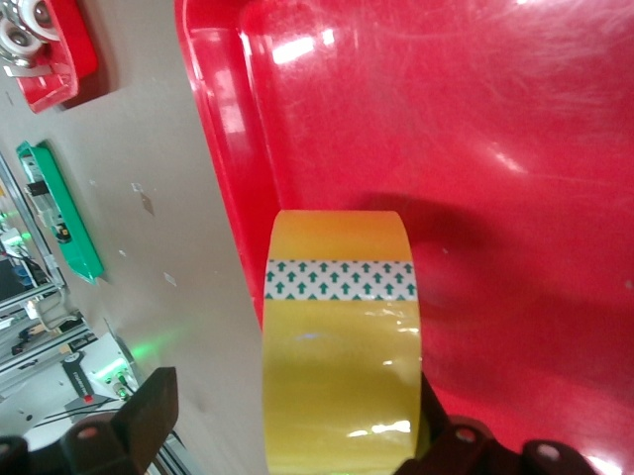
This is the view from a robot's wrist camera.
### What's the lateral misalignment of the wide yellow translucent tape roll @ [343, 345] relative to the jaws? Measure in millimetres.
18 mm right

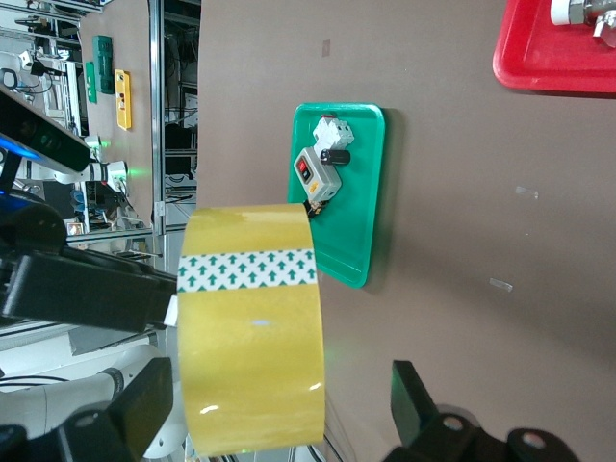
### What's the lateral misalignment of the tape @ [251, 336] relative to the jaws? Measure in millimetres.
10 mm left

